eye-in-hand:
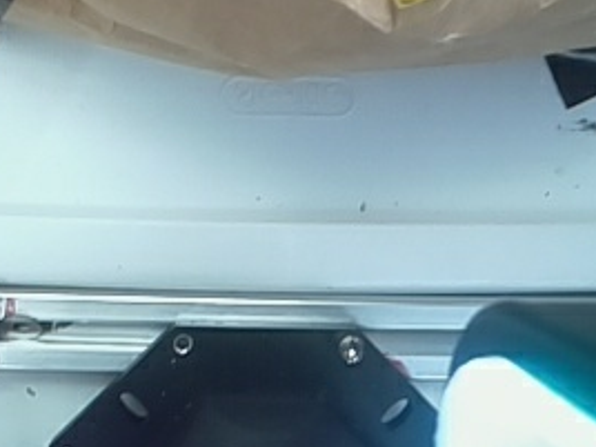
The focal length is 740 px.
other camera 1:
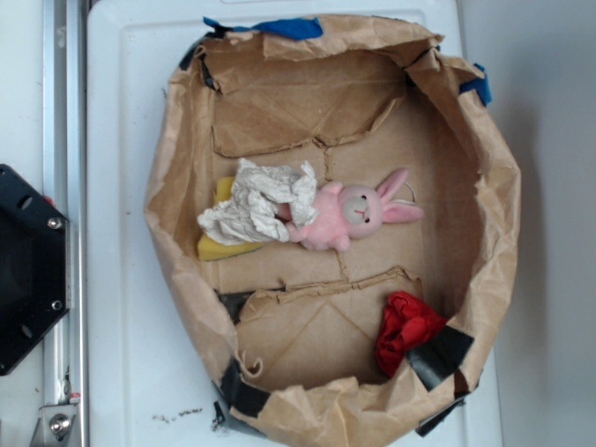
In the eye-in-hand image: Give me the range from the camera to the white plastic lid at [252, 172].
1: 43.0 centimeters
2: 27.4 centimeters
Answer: 2
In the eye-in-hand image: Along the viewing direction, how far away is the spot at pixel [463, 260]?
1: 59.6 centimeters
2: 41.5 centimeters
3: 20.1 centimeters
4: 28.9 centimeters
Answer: 4
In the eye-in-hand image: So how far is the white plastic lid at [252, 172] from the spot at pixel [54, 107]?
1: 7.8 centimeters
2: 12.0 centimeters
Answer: 1
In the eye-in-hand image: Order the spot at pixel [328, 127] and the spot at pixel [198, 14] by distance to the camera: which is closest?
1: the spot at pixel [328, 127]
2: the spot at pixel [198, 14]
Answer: 2
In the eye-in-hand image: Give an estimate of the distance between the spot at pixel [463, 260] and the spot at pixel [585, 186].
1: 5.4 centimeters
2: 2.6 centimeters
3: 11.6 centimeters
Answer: 1
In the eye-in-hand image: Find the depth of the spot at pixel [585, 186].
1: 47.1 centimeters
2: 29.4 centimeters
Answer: 2
